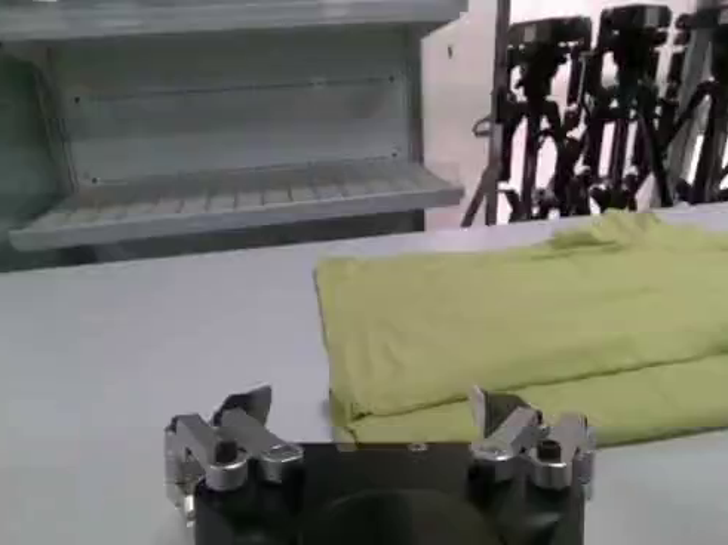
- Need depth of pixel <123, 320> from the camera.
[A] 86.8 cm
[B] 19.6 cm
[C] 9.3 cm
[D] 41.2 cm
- D
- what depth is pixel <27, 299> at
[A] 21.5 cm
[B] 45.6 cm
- B
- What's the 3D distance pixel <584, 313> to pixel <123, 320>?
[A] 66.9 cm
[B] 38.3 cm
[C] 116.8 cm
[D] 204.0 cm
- B
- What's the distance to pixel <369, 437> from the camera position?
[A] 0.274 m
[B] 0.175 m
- A
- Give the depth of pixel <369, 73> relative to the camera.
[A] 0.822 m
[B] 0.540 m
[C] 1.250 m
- C
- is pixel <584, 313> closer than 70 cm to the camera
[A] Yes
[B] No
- A
